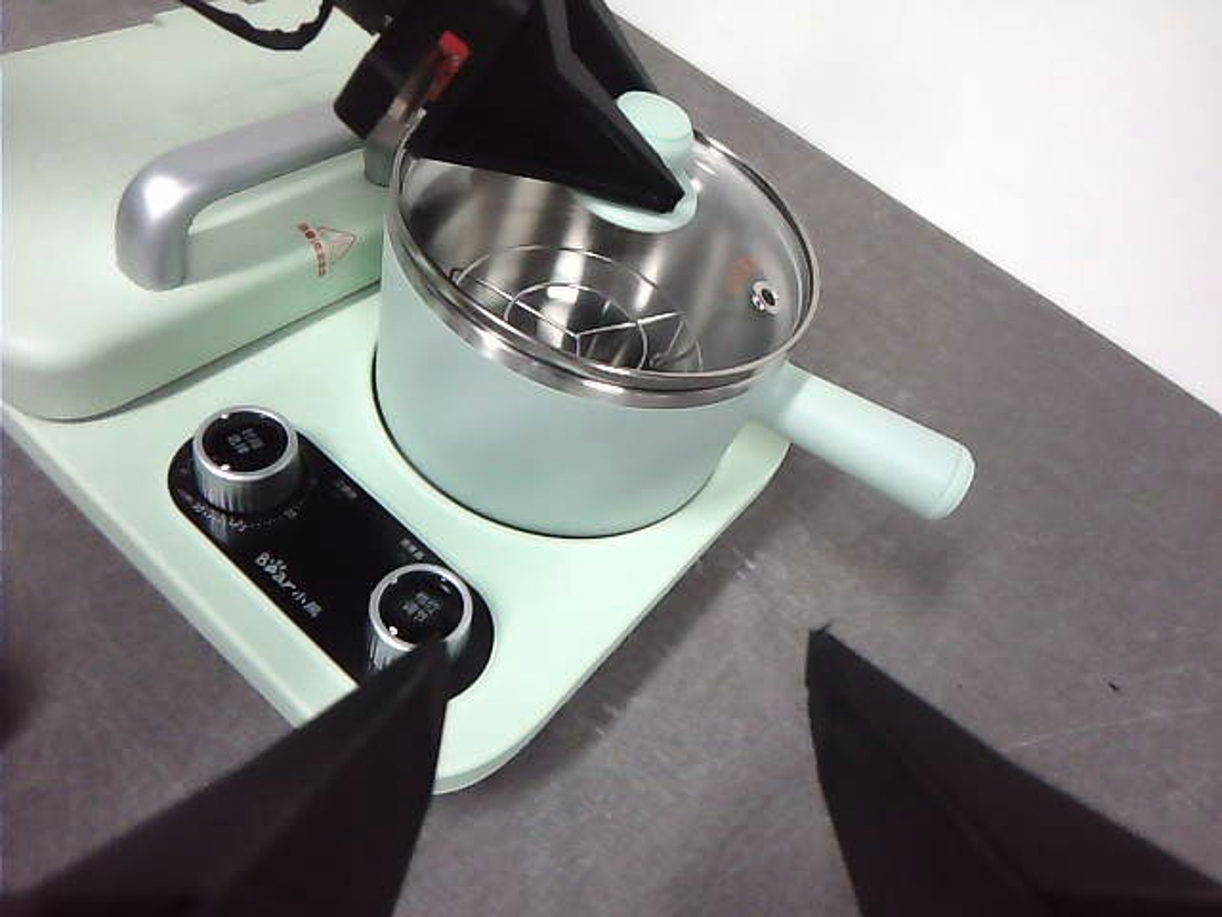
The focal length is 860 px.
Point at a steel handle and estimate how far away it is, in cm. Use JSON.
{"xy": [218, 167], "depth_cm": 29.7}
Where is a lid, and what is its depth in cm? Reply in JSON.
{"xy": [673, 306], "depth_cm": 37.2}
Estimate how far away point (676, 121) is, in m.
0.289
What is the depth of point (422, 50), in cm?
25.6
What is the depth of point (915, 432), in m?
0.324
